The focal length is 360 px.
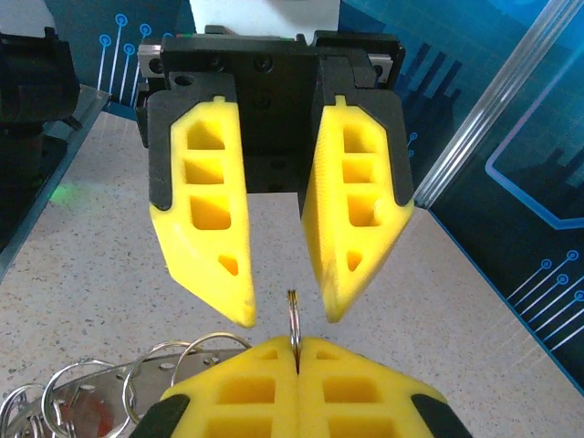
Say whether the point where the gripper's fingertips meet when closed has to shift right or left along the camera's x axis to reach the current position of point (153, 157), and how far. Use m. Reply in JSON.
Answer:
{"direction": "left", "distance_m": 0.040}

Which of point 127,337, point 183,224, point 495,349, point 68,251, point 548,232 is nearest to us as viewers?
point 183,224

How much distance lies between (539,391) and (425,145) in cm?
54.4

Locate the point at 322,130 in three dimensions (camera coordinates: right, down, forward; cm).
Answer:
(0.9, -2.9, 11.5)

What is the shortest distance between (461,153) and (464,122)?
70 mm

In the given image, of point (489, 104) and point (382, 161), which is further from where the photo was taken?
point (489, 104)

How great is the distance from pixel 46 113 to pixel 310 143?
0.292 m

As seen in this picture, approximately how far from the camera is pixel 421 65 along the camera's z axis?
715mm

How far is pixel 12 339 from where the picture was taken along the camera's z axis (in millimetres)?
252

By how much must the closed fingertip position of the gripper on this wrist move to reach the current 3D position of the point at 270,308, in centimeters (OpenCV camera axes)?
(-2.6, 5.7, 28.9)

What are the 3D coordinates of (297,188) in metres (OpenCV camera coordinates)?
(0.002, -0.016, 0.166)

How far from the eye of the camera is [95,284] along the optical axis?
0.315 metres

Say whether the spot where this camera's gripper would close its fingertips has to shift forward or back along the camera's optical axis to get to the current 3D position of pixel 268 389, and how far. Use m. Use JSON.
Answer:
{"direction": "back", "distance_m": 0.022}

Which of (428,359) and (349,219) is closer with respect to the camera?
(349,219)

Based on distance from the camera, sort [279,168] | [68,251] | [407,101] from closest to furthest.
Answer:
1. [279,168]
2. [68,251]
3. [407,101]

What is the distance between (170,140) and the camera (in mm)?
100

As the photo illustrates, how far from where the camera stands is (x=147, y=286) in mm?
337

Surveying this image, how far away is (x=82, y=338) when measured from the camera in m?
0.273

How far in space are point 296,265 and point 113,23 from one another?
1.596ft

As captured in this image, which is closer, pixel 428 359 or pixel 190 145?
pixel 190 145

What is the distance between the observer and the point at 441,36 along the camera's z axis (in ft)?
2.255

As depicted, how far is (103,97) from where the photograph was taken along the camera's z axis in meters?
0.605

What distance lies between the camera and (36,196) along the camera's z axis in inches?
14.26

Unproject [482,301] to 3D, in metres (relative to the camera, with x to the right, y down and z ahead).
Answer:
(0.318, 0.133, 0.597)

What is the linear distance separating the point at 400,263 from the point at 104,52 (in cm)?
60.0

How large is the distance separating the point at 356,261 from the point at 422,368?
36.8cm

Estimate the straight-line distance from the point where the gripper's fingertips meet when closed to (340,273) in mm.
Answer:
24
